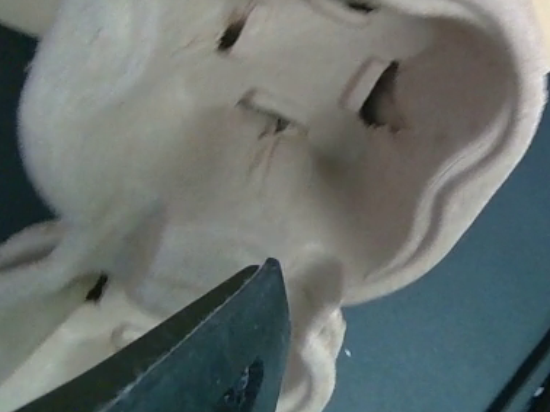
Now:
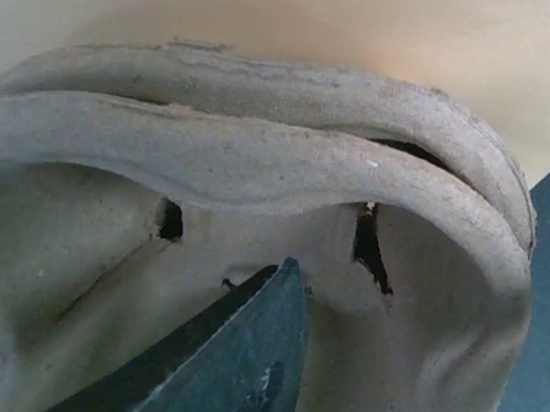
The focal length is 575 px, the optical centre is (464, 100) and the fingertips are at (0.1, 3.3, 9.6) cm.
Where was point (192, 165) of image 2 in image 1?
out of view
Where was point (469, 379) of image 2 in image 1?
[469, 187]
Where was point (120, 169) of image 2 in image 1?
out of view
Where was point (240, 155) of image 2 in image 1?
out of view
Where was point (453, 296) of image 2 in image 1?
[477, 121]
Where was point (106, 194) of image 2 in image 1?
out of view
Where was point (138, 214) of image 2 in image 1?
[221, 11]
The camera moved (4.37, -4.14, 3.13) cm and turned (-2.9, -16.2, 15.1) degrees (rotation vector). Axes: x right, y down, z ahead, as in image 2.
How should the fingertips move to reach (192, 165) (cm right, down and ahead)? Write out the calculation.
Match in image 1: out of view, so can't triangulate
Estimated depth ≈ 7.8 cm
Right of the camera = (x - centre x) * depth / focal length = (192 - 464) * 7.8 / 575 = -3.7 cm
Down from the camera = (y - centre y) * depth / focal length = (165 - 100) * 7.8 / 575 = 0.9 cm
Offset = (right, down, depth) - fingertips = (-3.7, 0.9, 7.8) - (0.1, 3.3, 9.6) = (-3.8, -2.4, -1.8) cm
Between the fingers? no
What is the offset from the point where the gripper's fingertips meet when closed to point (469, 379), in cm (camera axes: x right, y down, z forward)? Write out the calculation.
Match in image 1: (469, 187)
Lens distortion: small
Without the rotation = (469, 187) rotated by (2.9, 16.2, -15.1) degrees = (654, 135)
Shift in y = 135 - 379 = -244 px
Pixels from centre = 135 - 100 = 35 px
Depth = (focal length * move down - pixels from centre * move ahead) / shift = (575 * (-4.14) - 35 * 3.13) / (-244) = (-2380.5 - 109.55) / (-244) = -2490.05 / (-244) = 10.2 cm
Right of the camera = (x - centre x) * depth / focal length = (469 - 464) * 10.2 / 575 = 0.1 cm
Down from the camera = (y - centre y) * depth / focal length = (379 - 100) * 10.2 / 575 = 4.9 cm
Offset = (right, down, depth) - fingertips = (0.1, 4.9, 10.2) - (0.1, 3.3, 9.6) = (0.0, 1.6, 0.6) cm
Between the fingers? maybe
